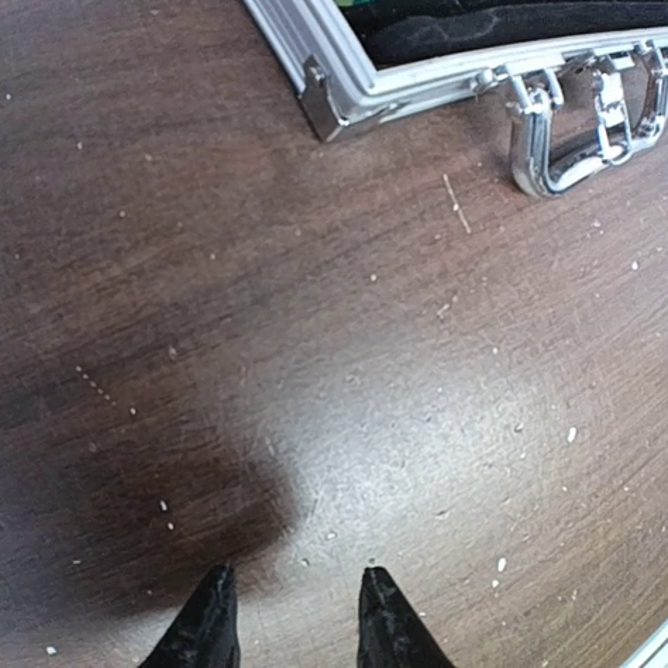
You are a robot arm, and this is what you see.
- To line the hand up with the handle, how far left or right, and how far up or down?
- Needs 0.106 meters right and 0.095 meters up to point at the handle.
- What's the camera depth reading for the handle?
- 0.128 meters.
